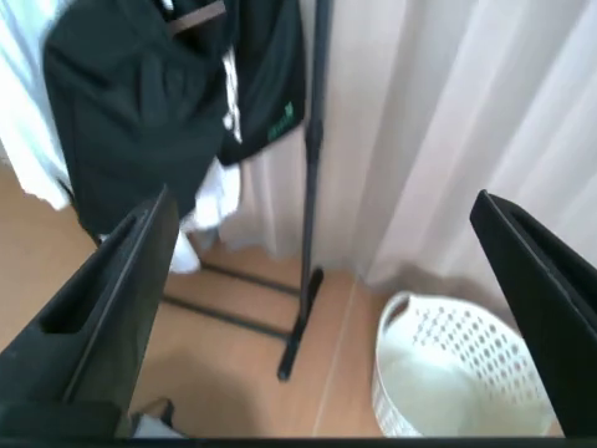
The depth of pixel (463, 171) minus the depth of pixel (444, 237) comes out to -20 centimetres.
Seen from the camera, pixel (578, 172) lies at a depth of 87 centimetres.
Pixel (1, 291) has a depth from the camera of 135 centimetres.
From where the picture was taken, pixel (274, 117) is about 85 centimetres away.
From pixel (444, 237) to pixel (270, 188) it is 53 centimetres.
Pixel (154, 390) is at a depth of 121 centimetres.
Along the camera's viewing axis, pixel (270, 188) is 122 centimetres out.
